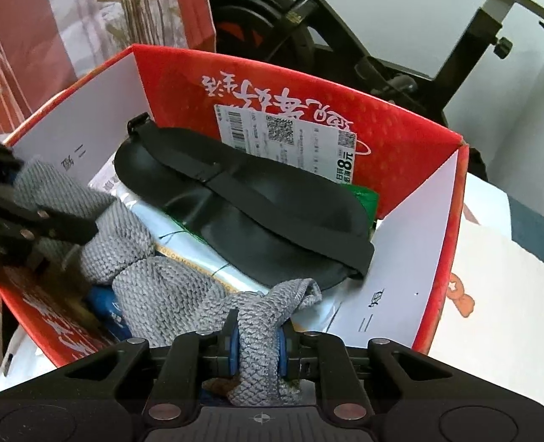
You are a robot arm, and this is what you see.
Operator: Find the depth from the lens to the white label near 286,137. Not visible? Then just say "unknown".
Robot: 0.249 meters
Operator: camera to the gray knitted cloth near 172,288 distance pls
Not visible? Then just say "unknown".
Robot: 0.151 meters
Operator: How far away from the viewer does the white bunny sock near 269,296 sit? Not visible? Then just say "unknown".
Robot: unknown
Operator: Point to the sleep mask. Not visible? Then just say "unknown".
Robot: 248,204
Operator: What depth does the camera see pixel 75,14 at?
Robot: 0.387 meters
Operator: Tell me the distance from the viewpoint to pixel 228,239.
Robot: 0.203 meters
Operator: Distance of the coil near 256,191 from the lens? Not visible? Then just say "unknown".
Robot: unknown
